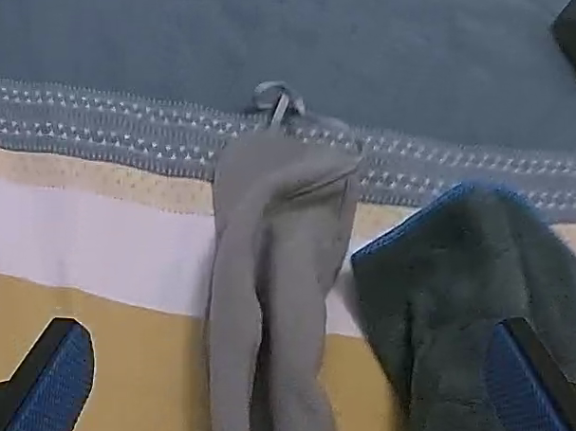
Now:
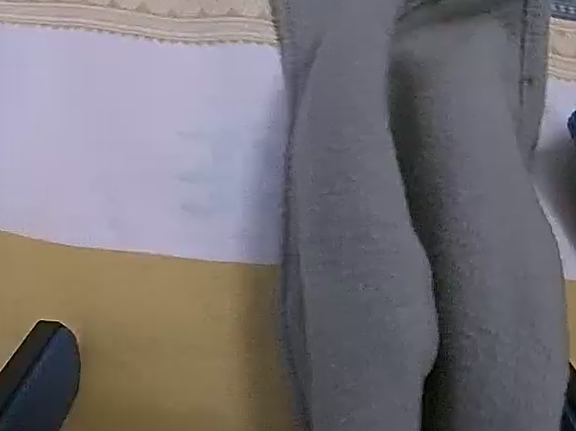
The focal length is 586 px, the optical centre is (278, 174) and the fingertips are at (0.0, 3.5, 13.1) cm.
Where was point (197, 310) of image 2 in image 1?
[165, 336]
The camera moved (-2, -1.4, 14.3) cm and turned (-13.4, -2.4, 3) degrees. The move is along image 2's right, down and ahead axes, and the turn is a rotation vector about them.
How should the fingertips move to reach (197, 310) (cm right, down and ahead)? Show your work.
In image 1: (165, 336)
Lens distortion: small
Corrected for the turn = (165, 336) rotated by (13.4, 2.4, -3) degrees = (199, 199)
Shift in y = 199 - 310 = -111 px
Pixels from centre = 199 - 174 = 25 px
Depth = (focal length * move down - pixels from centre * move ahead) / shift = (586 * (-1.4) - 25 * 14.3) / (-111) = (-820.4 - 357.5) / (-111) = -1177.9 / (-111) = 10.6 cm
Right of the camera = (x - centre x) * depth / focal length = (197 - 278) * 10.6 / 586 = -1.5 cm
Down from the camera = (y - centre y) * depth / focal length = (310 - 174) * 10.6 / 586 = 2.5 cm
From the fingertips = (right, down, depth) - fingertips = (-1.5, 2.5, 10.6) - (0.0, 3.5, 13.1) = (-1.5, -1.0, -2.5) cm
Would the fingertips close on that exact spot? maybe
